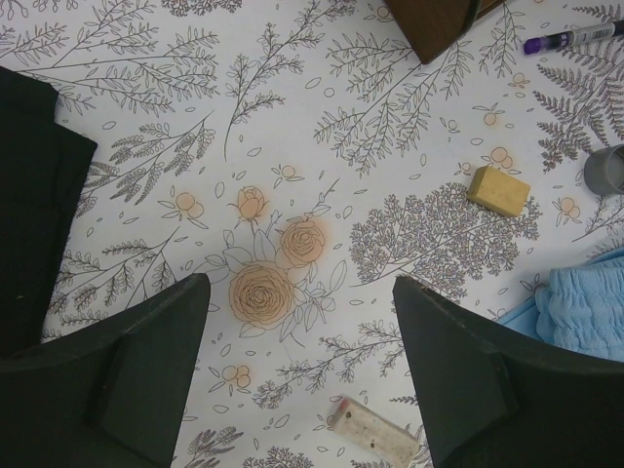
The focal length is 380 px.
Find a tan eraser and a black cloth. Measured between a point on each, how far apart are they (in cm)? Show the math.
Tan eraser: pixel (497, 190), depth ≈ 23.7 cm
Black cloth: pixel (44, 156), depth ≈ 20.7 cm
Gap in the image plane ≈ 26.3 cm
Depth gap = 23.7 − 20.7 = 3.0 cm
Total distance = √(gap in the image plane² + depth gap²) = √(26.3² + 3.0²) = 26.5 cm
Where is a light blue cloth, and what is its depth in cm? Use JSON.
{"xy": [575, 314], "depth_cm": 21.5}
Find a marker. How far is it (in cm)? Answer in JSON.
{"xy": [603, 31], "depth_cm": 24.7}
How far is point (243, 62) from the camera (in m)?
0.228
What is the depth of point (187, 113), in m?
0.225
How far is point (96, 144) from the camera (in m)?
0.217
